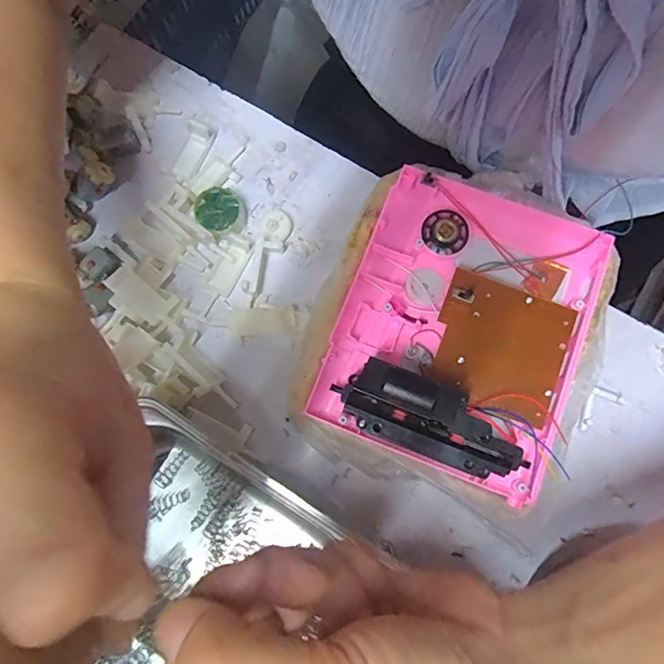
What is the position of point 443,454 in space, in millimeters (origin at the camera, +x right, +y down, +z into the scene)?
(59, 65, 244)

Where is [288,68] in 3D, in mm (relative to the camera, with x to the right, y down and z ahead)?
(-68, -412, 728)

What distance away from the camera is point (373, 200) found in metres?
0.288

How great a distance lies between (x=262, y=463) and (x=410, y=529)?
10.0 centimetres

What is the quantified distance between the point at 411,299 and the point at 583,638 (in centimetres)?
18.2

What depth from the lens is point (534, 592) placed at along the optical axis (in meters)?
0.159

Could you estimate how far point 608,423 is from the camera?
11.45 inches

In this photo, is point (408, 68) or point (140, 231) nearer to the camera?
point (408, 68)

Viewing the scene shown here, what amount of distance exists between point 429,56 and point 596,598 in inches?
10.39

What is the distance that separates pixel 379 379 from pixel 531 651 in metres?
0.126

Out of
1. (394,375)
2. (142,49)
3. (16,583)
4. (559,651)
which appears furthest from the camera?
(142,49)

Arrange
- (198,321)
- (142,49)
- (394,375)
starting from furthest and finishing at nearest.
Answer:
(142,49) > (198,321) > (394,375)

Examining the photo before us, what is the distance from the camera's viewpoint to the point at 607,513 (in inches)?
11.07

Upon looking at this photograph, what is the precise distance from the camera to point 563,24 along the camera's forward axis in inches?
7.81

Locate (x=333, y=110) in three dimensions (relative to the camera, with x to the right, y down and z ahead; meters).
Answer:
(0.001, -0.193, 0.406)

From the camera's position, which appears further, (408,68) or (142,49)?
(142,49)

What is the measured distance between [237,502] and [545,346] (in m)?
0.204

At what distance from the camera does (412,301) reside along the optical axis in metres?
0.281

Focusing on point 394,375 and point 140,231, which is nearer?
point 394,375

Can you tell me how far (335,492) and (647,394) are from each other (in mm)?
207

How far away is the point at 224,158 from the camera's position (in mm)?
338

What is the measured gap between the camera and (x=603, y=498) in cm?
28.3

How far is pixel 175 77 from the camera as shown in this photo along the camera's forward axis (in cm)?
35.6
